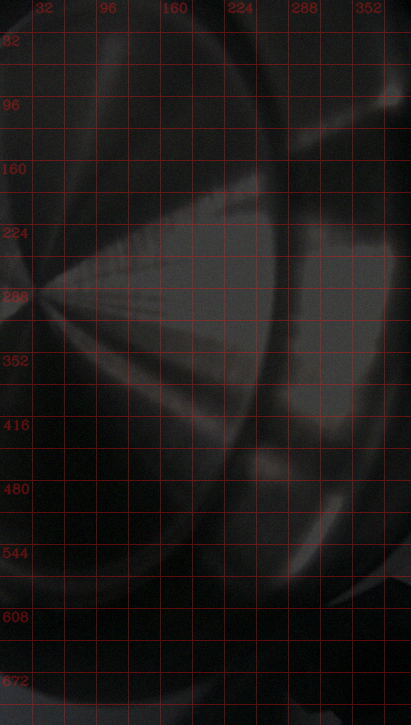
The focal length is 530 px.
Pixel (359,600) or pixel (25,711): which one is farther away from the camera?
It would be pixel (25,711).

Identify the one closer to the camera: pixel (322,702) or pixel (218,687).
Closer: pixel (322,702)

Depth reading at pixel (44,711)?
It's roughly 10.1 inches from the lens.

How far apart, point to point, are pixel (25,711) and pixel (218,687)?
5.2 inches

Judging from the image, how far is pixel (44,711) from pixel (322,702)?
About 10.0 inches.

